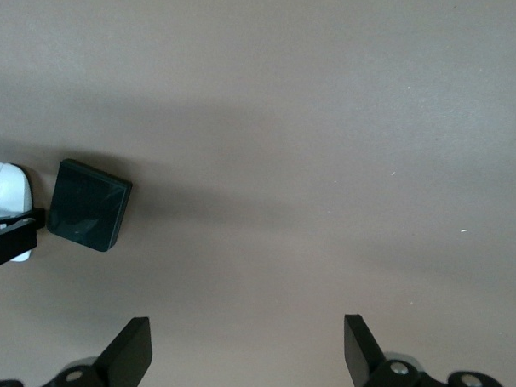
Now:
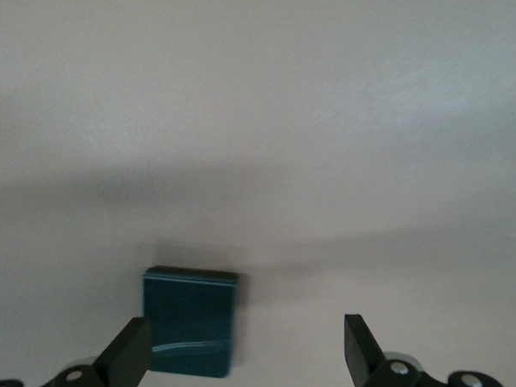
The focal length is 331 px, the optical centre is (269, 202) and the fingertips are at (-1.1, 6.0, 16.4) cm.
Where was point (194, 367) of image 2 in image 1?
[79, 238]
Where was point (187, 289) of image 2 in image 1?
[90, 181]
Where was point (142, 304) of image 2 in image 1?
[54, 183]
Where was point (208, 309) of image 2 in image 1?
[103, 200]
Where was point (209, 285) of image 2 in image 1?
[108, 183]
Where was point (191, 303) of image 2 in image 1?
[91, 192]
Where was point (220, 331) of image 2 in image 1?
[108, 218]
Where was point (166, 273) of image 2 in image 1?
[78, 165]
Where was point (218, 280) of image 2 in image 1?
[116, 182]
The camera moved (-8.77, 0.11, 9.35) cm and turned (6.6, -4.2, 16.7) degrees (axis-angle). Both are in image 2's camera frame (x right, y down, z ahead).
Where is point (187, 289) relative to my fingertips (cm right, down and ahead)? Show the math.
Same point in image 1: (90, 181)
Lens distortion: small
Corrected for the turn = (90, 181) rotated by (-6.6, 4.2, -16.7) degrees = (126, 266)
Disparity in x = 126 - 187 = -61 px
Pixels from centre = 126 - 269 = -143 px
Depth = (focal length × move right - pixels from centre × move ahead) / disparity = (331 × (-8.77) - (-143) × 9.35) / (-61) = (-2902.87 - (-1337.05)) / (-61) = -1565.82 / (-61) = 25.7 cm
Right of the camera = (x - centre x) × depth / focal length = (187 - 269) × 25.7 / 331 = -6.4 cm
Down from the camera = (y - centre y) × depth / focal length = (289 - 202) × 25.7 / 331 = 6.8 cm
From the fingertips = (right, down, depth) - fingertips = (-6.4, 6.8, 25.7) - (-1.1, 6.0, 16.4) = (-5.3, 0.8, 9.3) cm
Is that point where the fingertips would close? no
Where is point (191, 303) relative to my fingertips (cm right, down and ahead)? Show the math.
Same point in image 1: (91, 192)
Lens distortion: small
Corrected for the turn = (91, 192) rotated by (-6.6, 4.2, -16.7) degrees = (129, 276)
Disparity in x = 129 - 191 = -62 px
Pixels from centre = 129 - 269 = -140 px
Depth = (focal length × move right - pixels from centre × move ahead) / disparity = (331 × (-8.77) - (-140) × 9.35) / (-62) = (-2902.87 - (-1309)) / (-62) = -1593.87 / (-62) = 25.7 cm
Right of the camera = (x - centre x) × depth / focal length = (191 - 269) × 25.7 / 331 = -6.1 cm
Down from the camera = (y - centre y) × depth / focal length = (303 - 202) × 25.7 / 331 = 7.8 cm
From the fingertips = (right, down, depth) - fingertips = (-6.1, 7.8, 25.7) - (-1.1, 6.0, 16.4) = (-5.0, 1.8, 9.3) cm
Is that point where the fingertips would close? no
